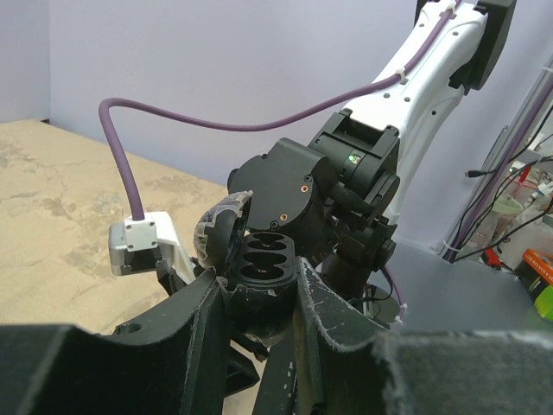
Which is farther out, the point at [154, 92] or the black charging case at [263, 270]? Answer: The point at [154, 92]
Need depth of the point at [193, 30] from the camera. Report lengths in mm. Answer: 708mm
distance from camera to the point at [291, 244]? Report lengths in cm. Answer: 13.9cm
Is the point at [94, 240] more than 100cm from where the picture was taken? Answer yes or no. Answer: No
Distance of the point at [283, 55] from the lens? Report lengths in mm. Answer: 692mm
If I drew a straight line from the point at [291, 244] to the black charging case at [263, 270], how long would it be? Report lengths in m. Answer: 0.023m
